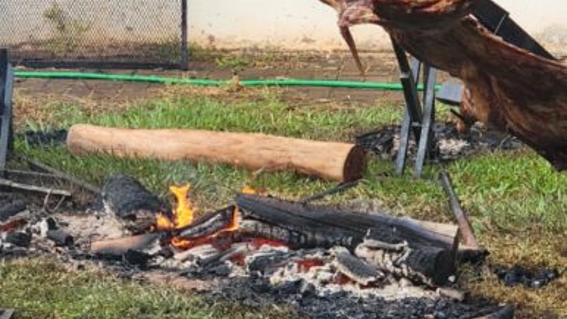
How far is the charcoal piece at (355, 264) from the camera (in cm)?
664.1
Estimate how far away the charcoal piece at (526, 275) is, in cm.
675.4
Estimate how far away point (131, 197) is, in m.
7.688
